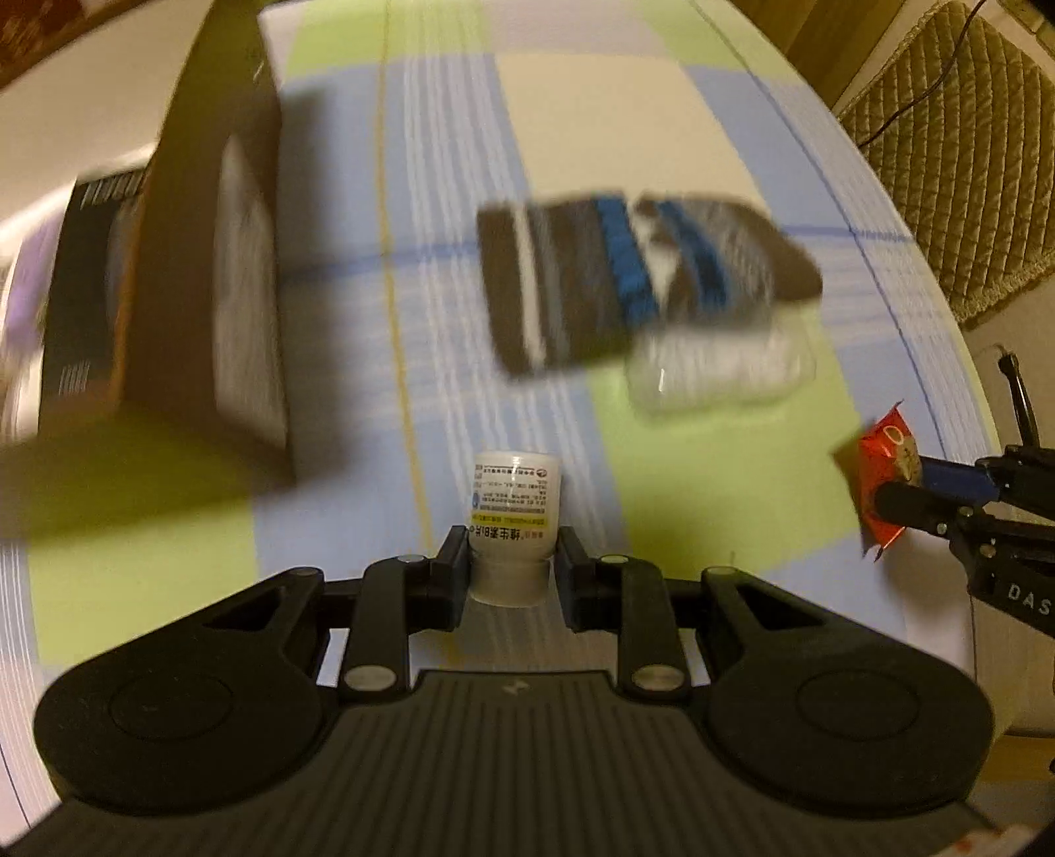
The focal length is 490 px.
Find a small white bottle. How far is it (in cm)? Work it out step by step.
Pixel: (511, 521)
Edges: (507, 607), (519, 452)
Apparent span = √((519 - 507)² + (607 - 452)²) = 155 px
Real span ≈ 4.5 cm
Distance = focal length × real span / apparent span = 490 × 4.5 / 155 = 14.2 cm
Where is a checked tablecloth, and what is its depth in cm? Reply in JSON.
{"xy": [659, 131], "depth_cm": 25.8}
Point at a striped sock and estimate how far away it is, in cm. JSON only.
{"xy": [632, 276], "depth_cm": 17.6}
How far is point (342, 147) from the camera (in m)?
0.23
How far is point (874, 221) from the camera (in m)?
0.27
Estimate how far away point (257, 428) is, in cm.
13.2
